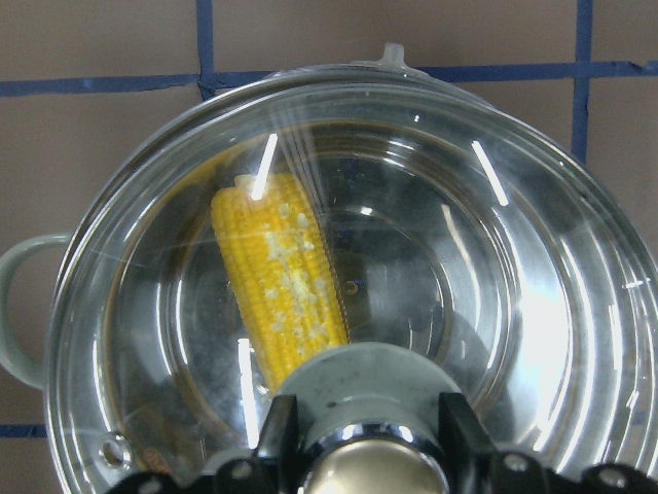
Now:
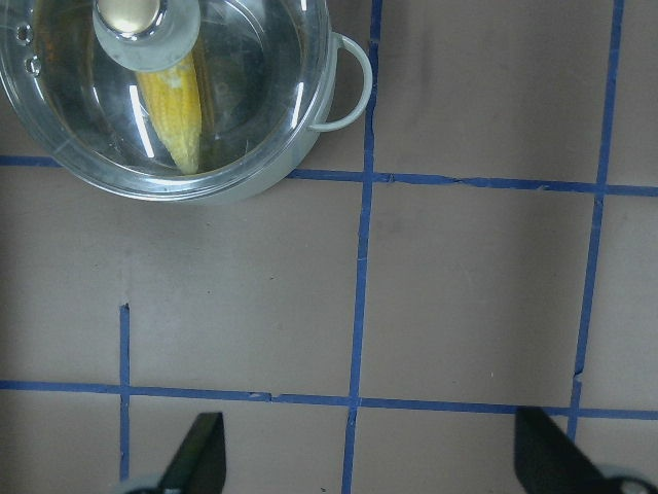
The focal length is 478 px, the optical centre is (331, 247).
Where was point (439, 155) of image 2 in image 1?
out of view
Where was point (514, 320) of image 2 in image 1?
out of view
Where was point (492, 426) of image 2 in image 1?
out of view
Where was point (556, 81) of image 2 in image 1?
out of view
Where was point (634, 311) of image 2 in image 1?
out of view
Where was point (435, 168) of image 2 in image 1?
out of view
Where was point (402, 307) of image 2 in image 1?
out of view
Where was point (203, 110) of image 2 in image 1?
hidden
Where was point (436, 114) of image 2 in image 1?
out of view
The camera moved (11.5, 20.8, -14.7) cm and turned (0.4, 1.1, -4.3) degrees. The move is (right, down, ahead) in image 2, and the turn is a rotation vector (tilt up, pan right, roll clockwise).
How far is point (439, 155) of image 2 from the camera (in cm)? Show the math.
Same point in image 1: out of view, so can't triangulate
Estimated depth ≈ 48.3 cm
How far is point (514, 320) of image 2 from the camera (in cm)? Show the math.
Same point in image 1: out of view, so can't triangulate
Estimated depth ≈ 50.2 cm
